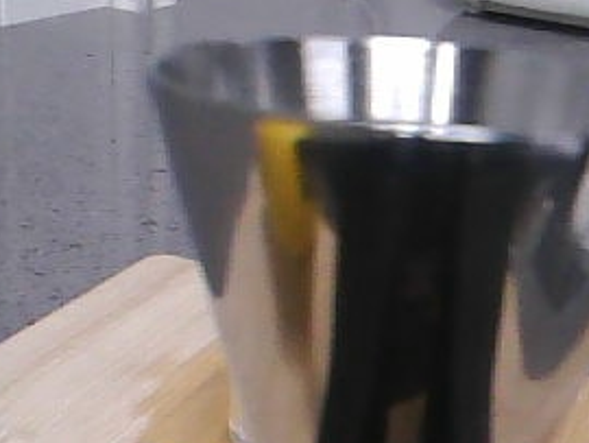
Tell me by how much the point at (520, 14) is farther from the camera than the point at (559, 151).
Around 32.7 inches
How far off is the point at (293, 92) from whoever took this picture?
Around 4.3 inches
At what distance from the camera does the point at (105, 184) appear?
Around 18.3 inches
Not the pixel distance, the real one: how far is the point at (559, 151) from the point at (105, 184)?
Around 16.0 inches
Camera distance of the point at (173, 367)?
Around 11.3 inches
